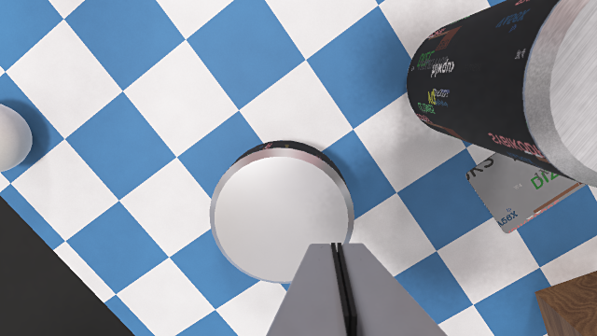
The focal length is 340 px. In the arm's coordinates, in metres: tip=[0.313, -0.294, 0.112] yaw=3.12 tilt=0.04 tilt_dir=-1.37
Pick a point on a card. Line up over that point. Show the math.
Card: pixel (518, 189)
Spot straight below the gripper: (323, 191)
Error right in the picture ~ 0.129 m
Error up in the picture ~ -0.012 m
Picture right, in the arm's axes = (cos(yaw), sin(yaw)) = (cos(3.12), sin(3.12)) = (-1.000, 0.022)
Picture up, in the arm's axes = (-sin(yaw), cos(yaw)) = (-0.022, -1.000)
Move = error right * picture right + error up * picture up = 0.129 * (-1.000, 0.022) + (-0.012) * (-0.022, -1.000) = (-0.129, 0.015) m
New position = tip + move = (0.313, -0.294) + (-0.129, 0.015) = (0.184, -0.279) m
Distance to move = sqrt((-0.129)**2 + 0.015**2) = 0.130 m
Lined up before moving (within 0.02 m)? 0.130 >= 0.02, so no
